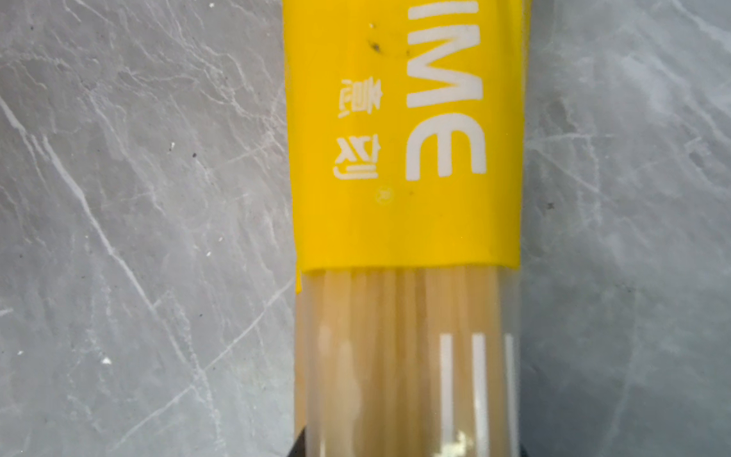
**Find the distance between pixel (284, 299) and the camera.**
13.9 centimetres, roughly.

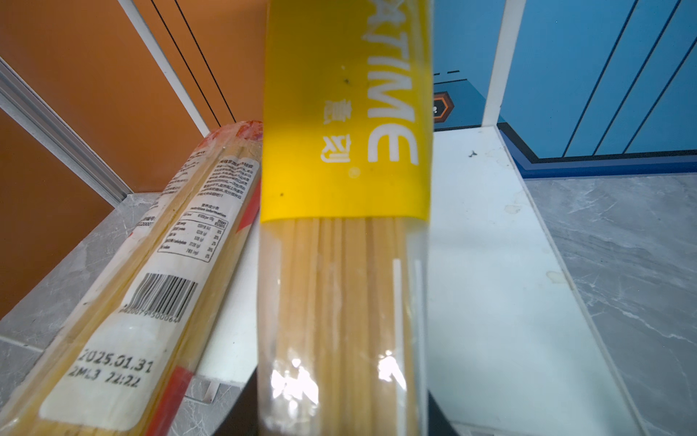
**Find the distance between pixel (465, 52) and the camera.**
30.8 centimetres, roughly.

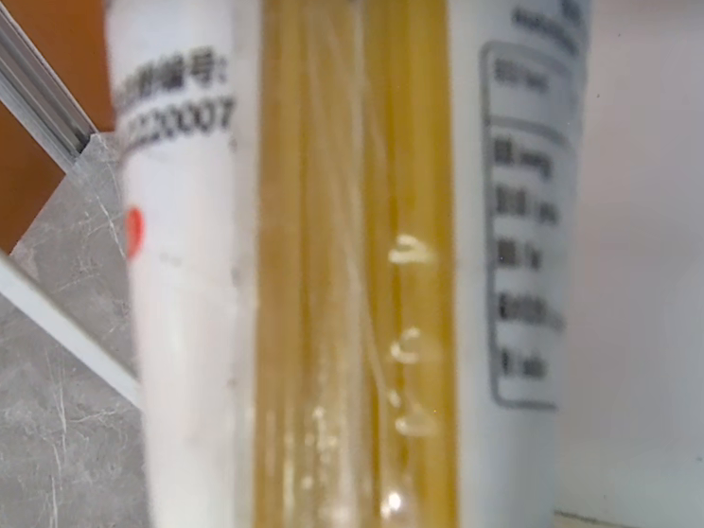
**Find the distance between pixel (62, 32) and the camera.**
63.2 centimetres, roughly.

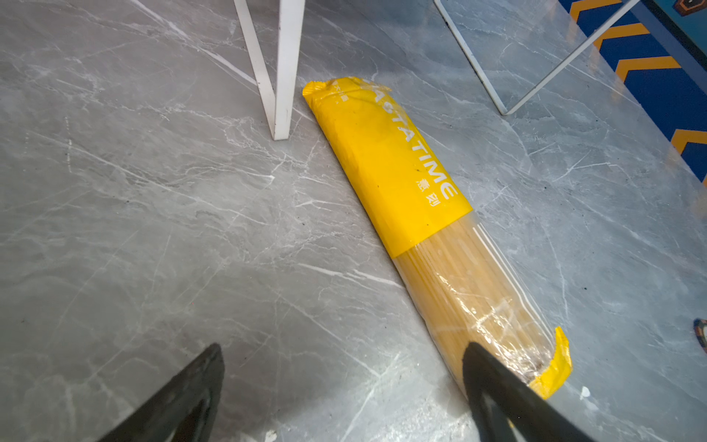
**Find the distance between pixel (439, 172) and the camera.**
20.1 centimetres, roughly.

